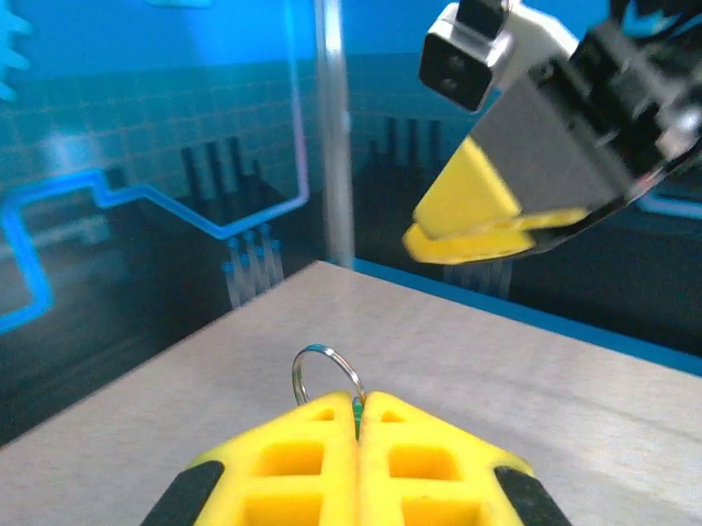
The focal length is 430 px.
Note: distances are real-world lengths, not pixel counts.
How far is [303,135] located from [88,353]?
1.661ft

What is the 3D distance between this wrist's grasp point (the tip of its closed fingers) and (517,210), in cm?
9.7

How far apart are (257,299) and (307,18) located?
0.512 metres

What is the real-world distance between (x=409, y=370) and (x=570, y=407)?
209 mm

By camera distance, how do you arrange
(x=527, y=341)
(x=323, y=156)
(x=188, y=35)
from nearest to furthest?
(x=188, y=35)
(x=527, y=341)
(x=323, y=156)

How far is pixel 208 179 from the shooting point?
26.20 inches

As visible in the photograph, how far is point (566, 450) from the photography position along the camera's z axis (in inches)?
18.70

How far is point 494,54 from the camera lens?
8.00 inches

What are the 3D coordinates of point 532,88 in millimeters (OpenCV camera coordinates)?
(68, -66, 160)

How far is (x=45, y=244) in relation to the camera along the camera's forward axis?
50.7 cm

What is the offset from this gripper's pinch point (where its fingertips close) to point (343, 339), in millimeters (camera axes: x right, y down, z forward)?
(-12, 88, 586)

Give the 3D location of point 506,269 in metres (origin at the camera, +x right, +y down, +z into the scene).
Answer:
(0.273, 0.012, 0.748)

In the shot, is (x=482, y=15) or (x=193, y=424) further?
(x=193, y=424)

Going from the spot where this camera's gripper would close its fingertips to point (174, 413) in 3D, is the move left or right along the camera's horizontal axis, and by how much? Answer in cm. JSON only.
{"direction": "left", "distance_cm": 23.0}

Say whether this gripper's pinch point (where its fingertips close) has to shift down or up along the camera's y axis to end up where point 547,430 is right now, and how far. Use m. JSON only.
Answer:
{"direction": "down", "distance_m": 0.165}

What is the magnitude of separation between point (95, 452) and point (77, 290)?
200 millimetres

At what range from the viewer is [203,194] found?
2.180 ft

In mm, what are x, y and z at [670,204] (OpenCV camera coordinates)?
(429, -78, 566)

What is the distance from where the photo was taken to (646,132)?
0.515ft

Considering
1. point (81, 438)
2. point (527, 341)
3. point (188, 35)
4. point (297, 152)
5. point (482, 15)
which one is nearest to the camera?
point (482, 15)

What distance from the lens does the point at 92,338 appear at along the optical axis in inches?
22.64

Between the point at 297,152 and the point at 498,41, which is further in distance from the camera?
the point at 297,152

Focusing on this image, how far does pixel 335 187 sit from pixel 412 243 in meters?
0.677

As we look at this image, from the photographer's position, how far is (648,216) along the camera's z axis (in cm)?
58.7

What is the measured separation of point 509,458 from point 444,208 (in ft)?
0.375

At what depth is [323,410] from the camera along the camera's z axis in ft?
0.266

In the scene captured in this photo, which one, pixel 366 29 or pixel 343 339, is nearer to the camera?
pixel 343 339
